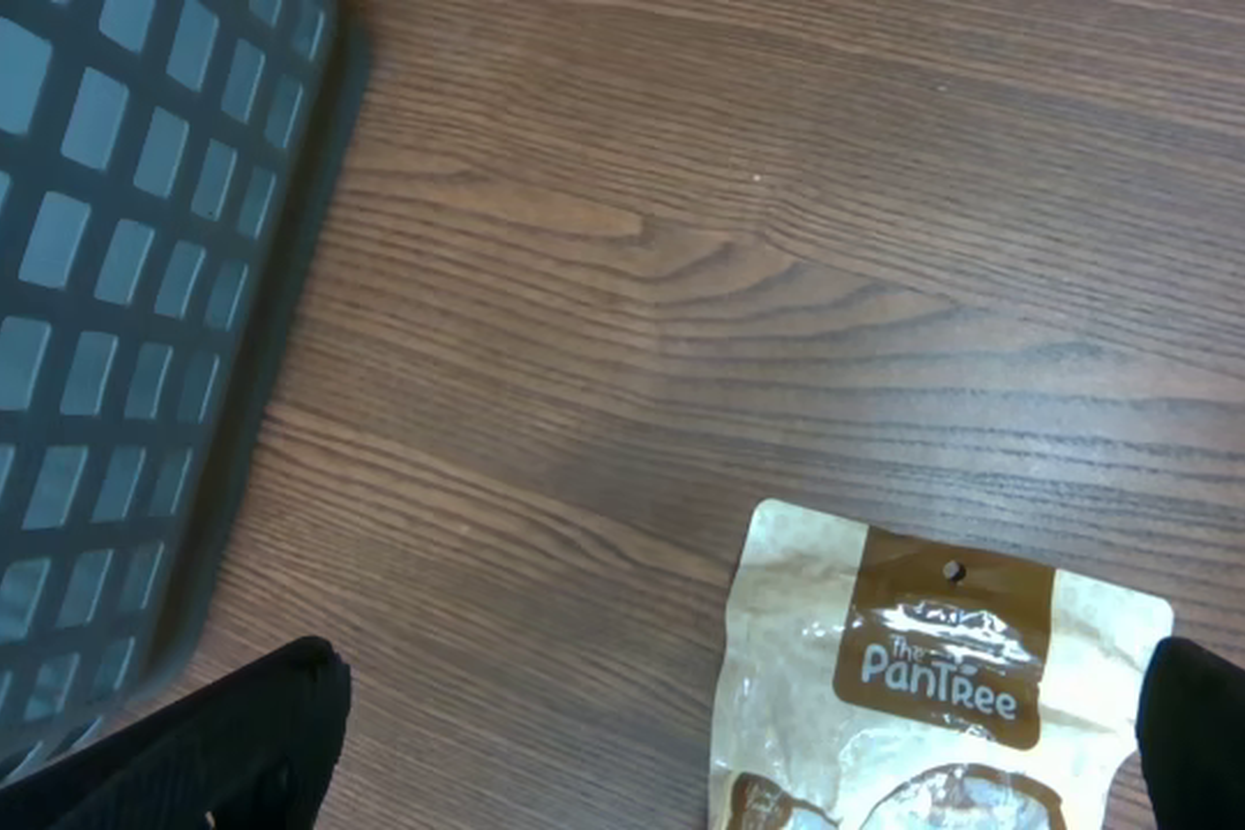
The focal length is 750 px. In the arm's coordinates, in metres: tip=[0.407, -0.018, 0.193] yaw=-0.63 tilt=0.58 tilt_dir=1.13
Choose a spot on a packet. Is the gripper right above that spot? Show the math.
Packet: pixel (930, 681)
Going straight down, the gripper lands at: (793, 563)
Offset right in the image ~ 0.048 m
Offset up in the image ~ -0.039 m
Image right, in the arm's axes = (cos(yaw), sin(yaw)) = (cos(-0.63), sin(-0.63)) = (0.808, -0.589)
Image up, in the arm's axes = (-sin(yaw), cos(yaw)) = (0.589, 0.808)
Move = offset right * image right + offset up * image up = 0.048 * (0.808, -0.589) + (-0.039) * (0.589, 0.808) = (0.016, -0.060) m
Goal = tip + move = (0.407, -0.018) + (0.016, -0.060) = (0.423, -0.078) m
Distance to move = sqrt(0.016**2 + (-0.060)**2) = 0.062 m
Lined up (within 0.02 m)? 0.062 >= 0.02, so no
